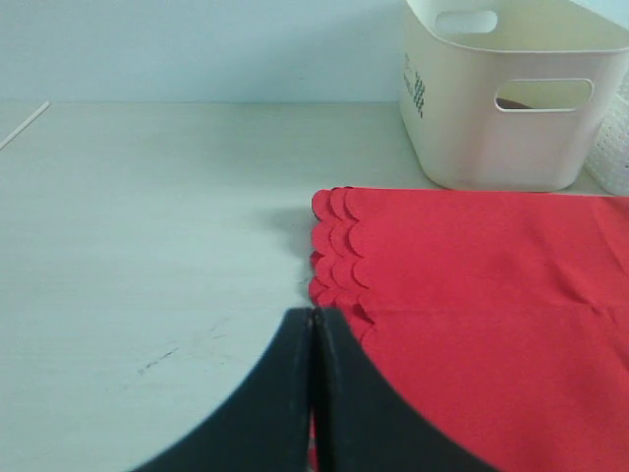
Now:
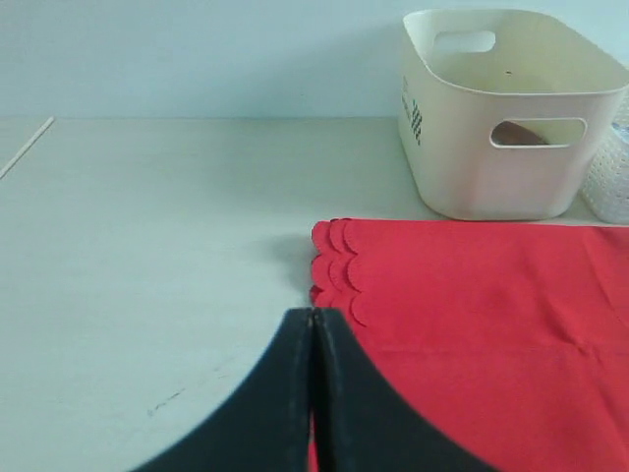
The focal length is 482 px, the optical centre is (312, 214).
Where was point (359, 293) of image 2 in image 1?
[361, 258]
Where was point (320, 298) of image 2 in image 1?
[321, 263]
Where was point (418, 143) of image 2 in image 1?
[420, 115]
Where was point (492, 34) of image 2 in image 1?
[494, 15]
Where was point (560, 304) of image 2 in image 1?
[570, 268]
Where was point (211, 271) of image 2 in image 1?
[208, 239]
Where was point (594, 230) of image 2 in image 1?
[602, 200]
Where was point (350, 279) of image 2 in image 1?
[351, 245]
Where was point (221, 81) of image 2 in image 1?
[220, 63]
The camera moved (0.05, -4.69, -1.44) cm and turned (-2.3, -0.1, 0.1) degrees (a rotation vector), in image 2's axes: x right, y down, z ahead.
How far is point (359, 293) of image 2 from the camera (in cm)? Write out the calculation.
Match in image 1: (361, 258)
Lens distortion: small
With the camera's turn undone = (361, 258) rotated by (2.3, 0.1, -0.1) degrees = (362, 238)
Disparity in y = 238 - 293 = -55 px
Pixels from centre = 238 - 214 = 24 px
Depth = (focal length * move down - pixels from centre * move ahead) / disparity = (482 * (-4.69) - 24 * (-1.44)) / (-55) = (-2260.58 - (-34.56)) / (-55) = -2226.02 / (-55) = 40.5 cm
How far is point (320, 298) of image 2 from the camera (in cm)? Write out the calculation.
Match in image 1: (321, 263)
Lens distortion: small
With the camera's turn undone = (321, 263) rotated by (2.3, 0.1, -0.1) degrees = (322, 244)
Disparity in y = 244 - 298 = -54 px
Pixels from centre = 244 - 214 = 30 px
Depth = (focal length * move down - pixels from centre * move ahead) / disparity = (482 * (-4.69) - 30 * (-1.44)) / (-54) = (-2260.58 - (-43.2)) / (-54) = -2217.38 / (-54) = 41.1 cm
